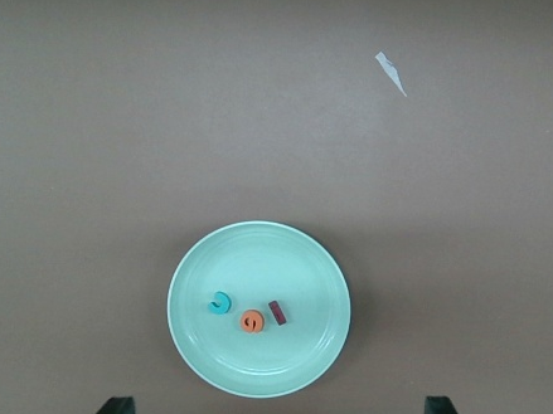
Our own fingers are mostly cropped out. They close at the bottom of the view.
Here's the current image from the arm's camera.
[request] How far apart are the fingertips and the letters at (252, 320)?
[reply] 38.2 centimetres.
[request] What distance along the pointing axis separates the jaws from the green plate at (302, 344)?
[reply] 37.5 centimetres.
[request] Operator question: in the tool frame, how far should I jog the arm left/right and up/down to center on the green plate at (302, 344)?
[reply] Left: 0.1 centimetres; down: 10.7 centimetres.
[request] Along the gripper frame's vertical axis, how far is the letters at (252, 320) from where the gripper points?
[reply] Down: 7.8 centimetres.
